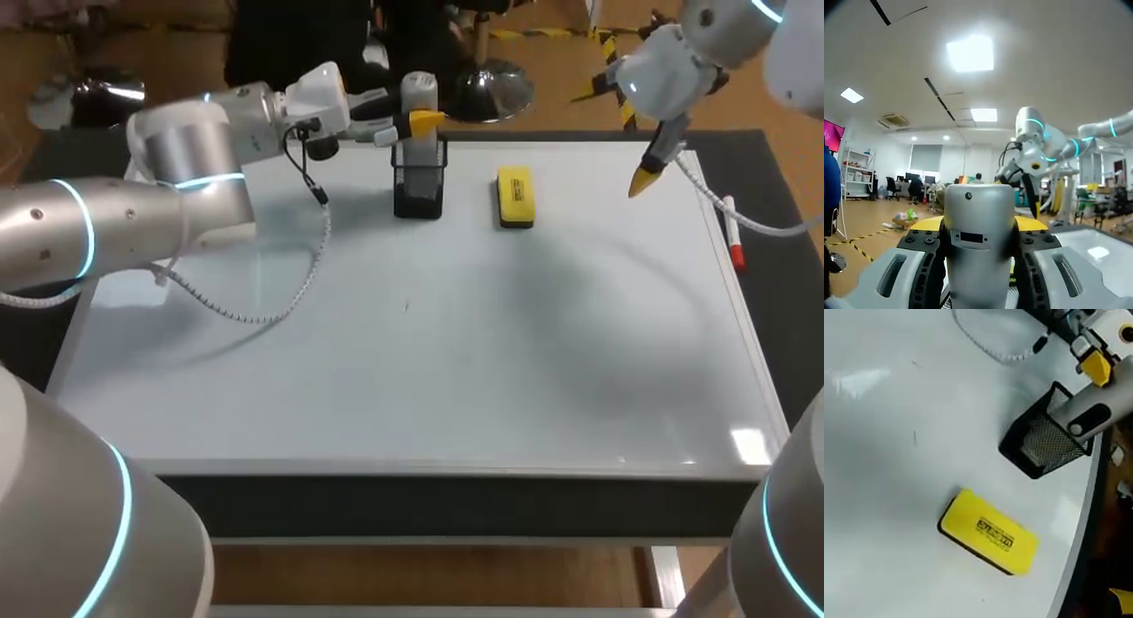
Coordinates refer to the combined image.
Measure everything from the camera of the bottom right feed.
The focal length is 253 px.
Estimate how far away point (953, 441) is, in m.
0.312
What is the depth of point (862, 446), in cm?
26.5
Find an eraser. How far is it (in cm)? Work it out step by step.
Location: (989, 532)
Opposite edges: (976, 556), (1004, 514)
Size in the image = sqrt((1004 - 976)^2 + (556 - 514)^2) = 50 px
Physical size ≈ 5.5 cm
Depth = focal length * physical size / size in the image = 253 * 5.5 / 50 = 27.8 cm
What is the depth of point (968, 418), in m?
0.335
